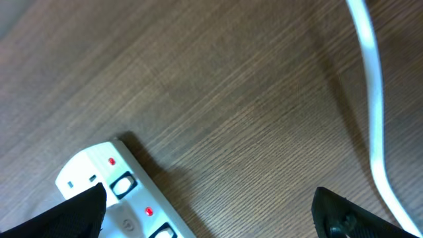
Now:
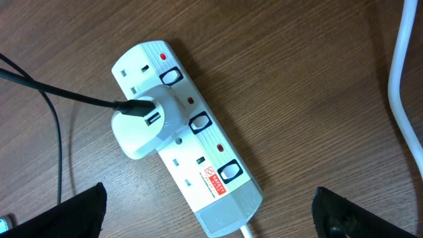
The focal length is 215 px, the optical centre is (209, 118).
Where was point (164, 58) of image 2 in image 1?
[113, 163]
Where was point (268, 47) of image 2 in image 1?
[229, 133]
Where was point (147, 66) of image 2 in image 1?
[95, 175]
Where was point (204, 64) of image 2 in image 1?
[162, 159]
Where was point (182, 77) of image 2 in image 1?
[136, 184]
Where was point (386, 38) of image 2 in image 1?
[358, 112]
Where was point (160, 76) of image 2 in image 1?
[111, 186]
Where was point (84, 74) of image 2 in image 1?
[33, 178]
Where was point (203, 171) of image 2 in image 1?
out of view
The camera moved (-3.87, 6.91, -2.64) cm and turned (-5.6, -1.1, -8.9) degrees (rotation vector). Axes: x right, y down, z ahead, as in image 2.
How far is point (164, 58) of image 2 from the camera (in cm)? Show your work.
Match in image 1: (113, 163)
Lens distortion: small
Corrected for the turn = (113, 163) rotated by (5.6, 1.1, 8.9) degrees = (115, 127)
Shift in y = 127 - 58 = 69 px
Pixels from centre = 127 - 118 = 9 px
Depth = (focal length · move down - pixels from centre · move ahead) / shift = (215 · 6.91 - 9 · (-2.64)) / 69 = (1485.65 - (-23.76)) / 69 = 1509.41 / 69 = 21.9 cm
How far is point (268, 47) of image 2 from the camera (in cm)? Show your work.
Match in image 1: (229, 133)
Lens distortion: small
Corrected for the turn = (229, 133) rotated by (5.6, 1.1, 8.9) degrees = (232, 115)
Shift in y = 115 - 47 = 68 px
Pixels from centre = 115 - 118 = -3 px
Depth = (focal length · move down - pixels from centre · move ahead) / shift = (215 · 6.91 - (-3) · (-2.64)) / 68 = (1485.65 - 7.92) / 68 = 1477.73 / 68 = 21.7 cm
